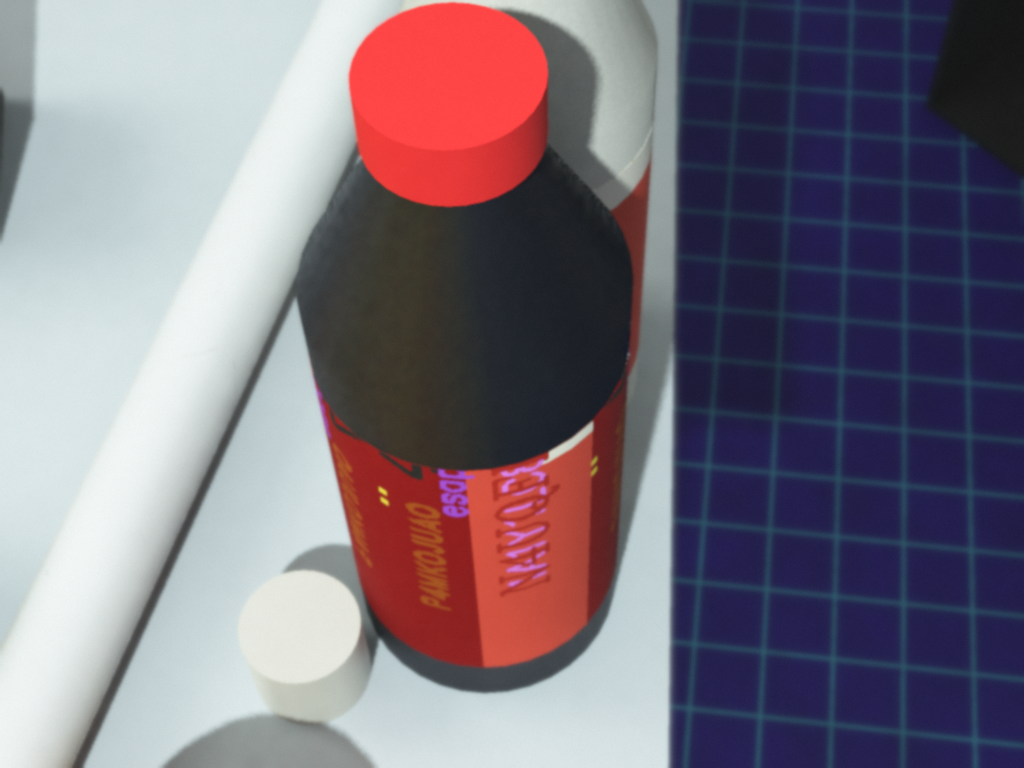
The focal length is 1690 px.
10 centimeters: is the bottle at pixel (470, 356) farther than that from the camera? Reply YES or NO.
YES.
Not the pixel distance, the real one: how far is the cylinder at pixel (305, 647) from the bottle at pixel (470, 356)?
Around 11.2 centimeters.
Quick check: how far is the spot at pixel (962, 225) from the spot at pixel (542, 137)?
Around 143.2 centimeters.
farther from camera: the cylinder at pixel (305, 647) or the spot at pixel (385, 264)?
The cylinder at pixel (305, 647).
What is the direct line distance between the spot at pixel (385, 264) and the spot at pixel (938, 738)?
Around 117.2 centimeters.
How far off is the spot at pixel (542, 137) from whoever took this picture?
Around 25.8 centimeters.
